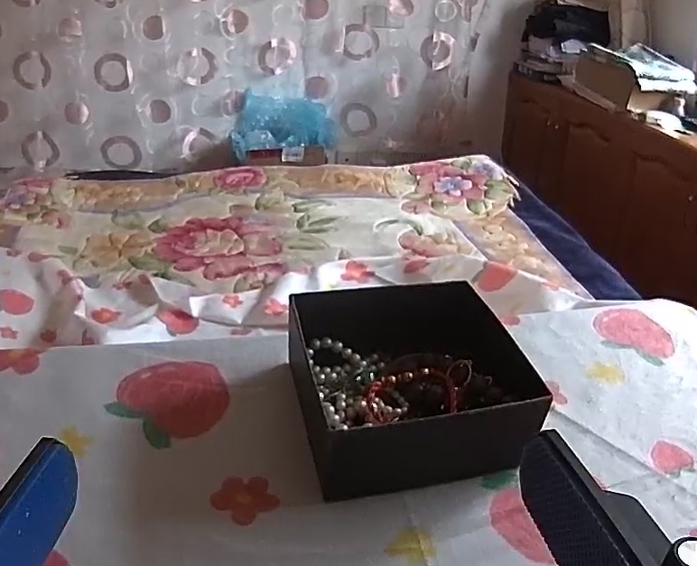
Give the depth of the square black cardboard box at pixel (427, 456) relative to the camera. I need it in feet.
0.9 ft
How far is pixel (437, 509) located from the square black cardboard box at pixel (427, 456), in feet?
0.1 ft
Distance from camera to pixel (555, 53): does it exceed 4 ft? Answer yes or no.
yes
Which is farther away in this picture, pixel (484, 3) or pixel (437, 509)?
pixel (484, 3)
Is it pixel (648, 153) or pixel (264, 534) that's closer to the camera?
pixel (264, 534)
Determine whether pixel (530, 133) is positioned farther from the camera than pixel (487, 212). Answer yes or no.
yes
